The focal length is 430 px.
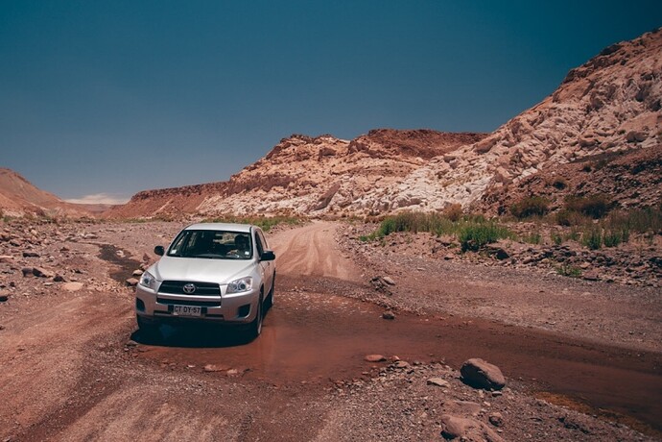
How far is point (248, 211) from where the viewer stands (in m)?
68.8

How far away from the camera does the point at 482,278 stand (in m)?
11.6

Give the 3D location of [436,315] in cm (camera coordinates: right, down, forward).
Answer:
(209, 188, 846)

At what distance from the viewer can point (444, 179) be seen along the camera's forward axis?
150ft

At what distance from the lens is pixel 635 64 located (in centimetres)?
3512

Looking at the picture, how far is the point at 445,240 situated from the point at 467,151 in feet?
109

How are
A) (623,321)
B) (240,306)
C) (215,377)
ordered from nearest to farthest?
(215,377) → (240,306) → (623,321)

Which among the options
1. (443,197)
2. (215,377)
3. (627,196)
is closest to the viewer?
(215,377)

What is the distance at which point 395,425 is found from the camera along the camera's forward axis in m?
4.02

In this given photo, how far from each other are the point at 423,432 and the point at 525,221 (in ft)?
65.4

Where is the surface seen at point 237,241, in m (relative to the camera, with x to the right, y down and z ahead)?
(-1.70, 0.37, 7.72)

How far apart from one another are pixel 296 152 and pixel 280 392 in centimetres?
7478

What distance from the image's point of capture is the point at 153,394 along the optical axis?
177 inches

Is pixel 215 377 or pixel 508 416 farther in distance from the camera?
pixel 215 377

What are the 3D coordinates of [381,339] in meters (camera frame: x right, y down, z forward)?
(0.81, 1.90, 6.82)

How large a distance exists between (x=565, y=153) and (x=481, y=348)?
31822mm

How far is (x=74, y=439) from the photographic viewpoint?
3.59 metres

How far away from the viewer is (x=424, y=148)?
73.2 meters

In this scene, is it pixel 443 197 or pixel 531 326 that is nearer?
pixel 531 326

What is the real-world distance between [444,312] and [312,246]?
1030 centimetres

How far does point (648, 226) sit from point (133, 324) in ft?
50.4

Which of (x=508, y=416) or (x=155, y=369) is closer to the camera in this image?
(x=508, y=416)

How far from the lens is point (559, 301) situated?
9.20 metres
